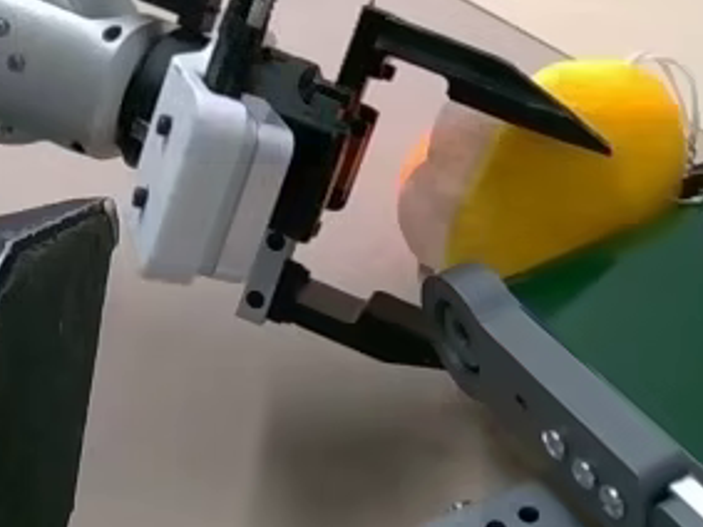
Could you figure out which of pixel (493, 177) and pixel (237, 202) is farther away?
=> pixel (493, 177)
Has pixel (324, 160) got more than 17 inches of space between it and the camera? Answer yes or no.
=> no
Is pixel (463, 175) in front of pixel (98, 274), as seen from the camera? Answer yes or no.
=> no
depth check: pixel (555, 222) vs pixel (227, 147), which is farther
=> pixel (555, 222)
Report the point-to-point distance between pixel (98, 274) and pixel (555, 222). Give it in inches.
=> 8.7 inches
